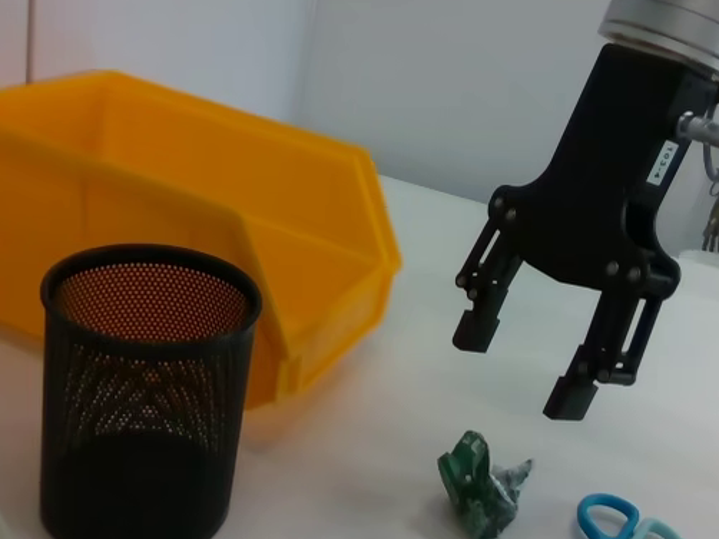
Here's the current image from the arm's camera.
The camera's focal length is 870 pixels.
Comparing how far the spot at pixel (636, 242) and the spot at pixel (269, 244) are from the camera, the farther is the spot at pixel (269, 244).
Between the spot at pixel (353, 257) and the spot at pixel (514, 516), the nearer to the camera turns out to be the spot at pixel (514, 516).
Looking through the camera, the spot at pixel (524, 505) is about forty-two centimetres away.
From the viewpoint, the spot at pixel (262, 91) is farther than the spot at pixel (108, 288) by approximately forty-three centimetres.
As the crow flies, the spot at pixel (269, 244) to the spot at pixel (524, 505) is twenty-one centimetres.
